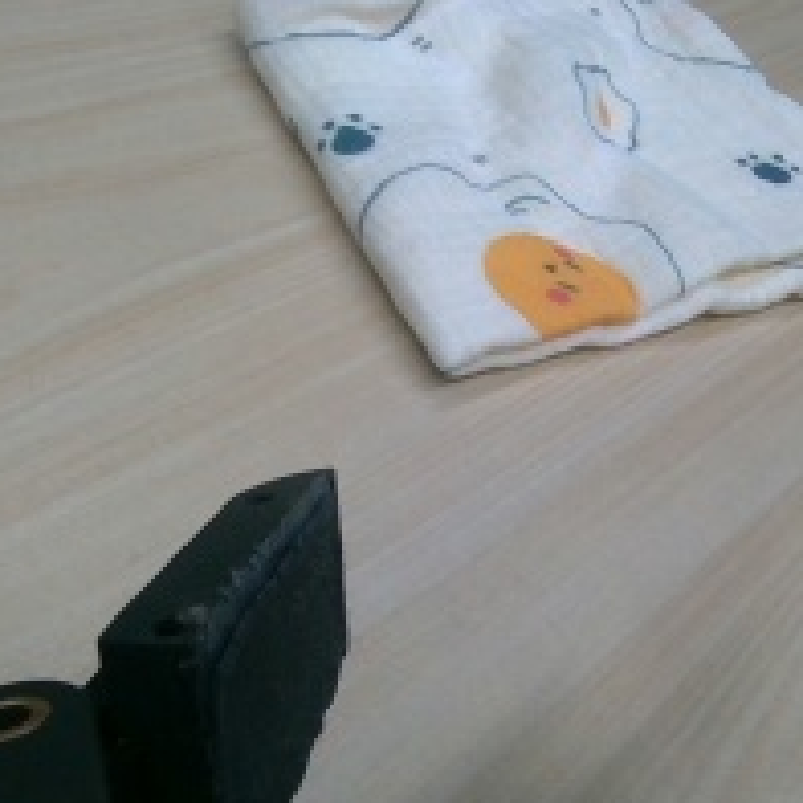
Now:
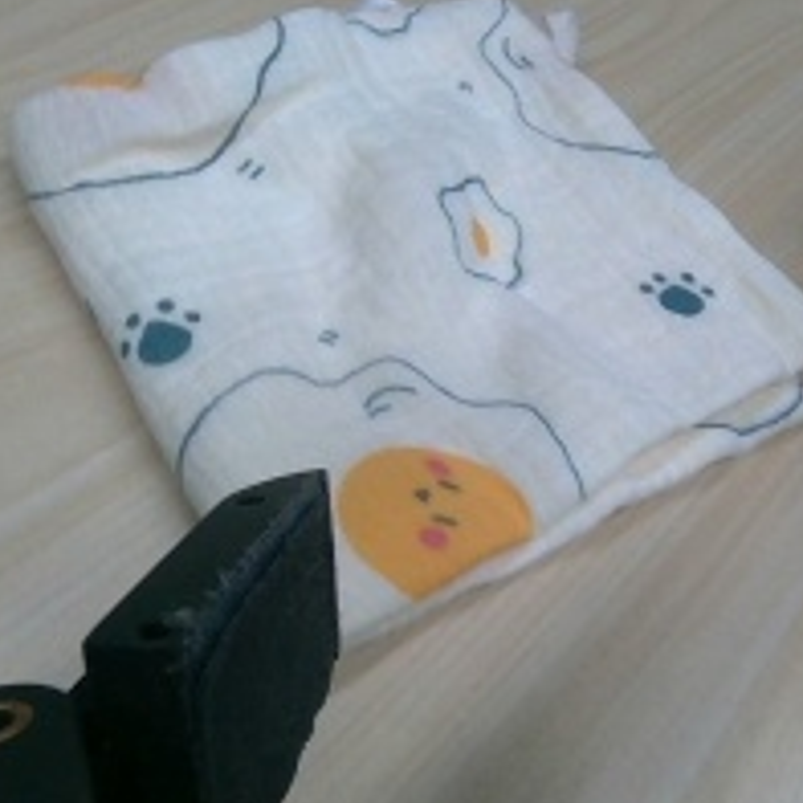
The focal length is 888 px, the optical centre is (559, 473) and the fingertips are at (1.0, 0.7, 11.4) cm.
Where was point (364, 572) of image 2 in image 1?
[504, 306]
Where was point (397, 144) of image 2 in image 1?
[541, 33]
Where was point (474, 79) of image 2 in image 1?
[603, 7]
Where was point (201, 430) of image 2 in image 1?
[381, 195]
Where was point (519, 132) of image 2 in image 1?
[638, 48]
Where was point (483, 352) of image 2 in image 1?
[603, 186]
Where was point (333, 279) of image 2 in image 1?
[484, 123]
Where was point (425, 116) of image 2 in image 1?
[564, 22]
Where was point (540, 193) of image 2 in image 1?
[654, 90]
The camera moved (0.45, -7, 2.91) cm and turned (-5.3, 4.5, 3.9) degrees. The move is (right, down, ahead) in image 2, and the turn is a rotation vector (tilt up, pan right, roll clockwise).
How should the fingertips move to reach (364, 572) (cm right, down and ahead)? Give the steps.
Match in image 1: (504, 306)
Lens distortion: small
With the camera's turn undone = (504, 306) rotated by (5.3, -4.5, -3.9) degrees = (417, 224)
Disparity in y = 224 − 572 = -348 px
Pixels from centre = 224 − 473 = -249 px
Depth = (focal length × move down − pixels from centre × move ahead) ÷ disparity = (888 × (-7) − (-249) × 2.91) ÷ (-348) = (-6216 − (-724.59)) ÷ (-348) = -5491.41 ÷ (-348) = 15.8 cm
Right of the camera = (x − centre x) × depth ÷ focal length = (364 − 559) × 15.8 ÷ 888 = -3.5 cm
Down from the camera = (y − centre y) × depth ÷ focal length = (572 − 473) × 15.8 ÷ 888 = 1.8 cm
Offset = (right, down, depth) − fingertips = (-3.5, 1.8, 15.8) − (1.0, 0.7, 11.4) = (-4.5, 1.1, 4.4) cm
Between the fingers? no
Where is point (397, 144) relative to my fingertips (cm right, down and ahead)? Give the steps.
Match in image 1: (541, 33)
Lens distortion: small
With the camera's turn undone = (541, 33) rotated by (5.3, -4.5, -3.9) degrees = (434, -73)
Disparity in y = -73 − 144 = -217 px
Pixels from centre = -73 − 473 = -546 px
Depth = (focal length × move down − pixels from centre × move ahead) ÷ disparity = (888 × (-7) − (-546) × 2.91) ÷ (-217) = (-6216 − (-1588.86)) ÷ (-217) = -4627.14 ÷ (-217) = 21.3 cm
Right of the camera = (x − centre x) × depth ÷ focal length = (397 − 559) × 21.3 ÷ 888 = -3.9 cm
Down from the camera = (y − centre y) × depth ÷ focal length = (144 − 473) × 21.3 ÷ 888 = -7.9 cm
Offset = (right, down, depth) − fingertips = (-3.9, -7.9, 21.3) − (1.0, 0.7, 11.4) = (-4.9, -8.6, 9.9) cm
Between the fingers? no
